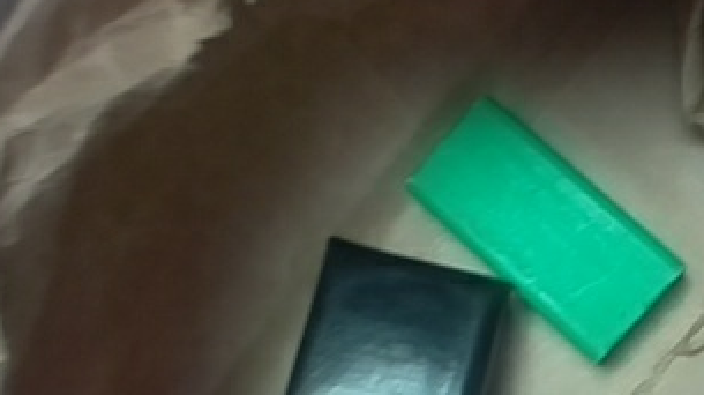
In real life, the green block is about 60 millimeters long.
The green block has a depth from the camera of 166 millimeters.
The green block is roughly 29 millimeters across.
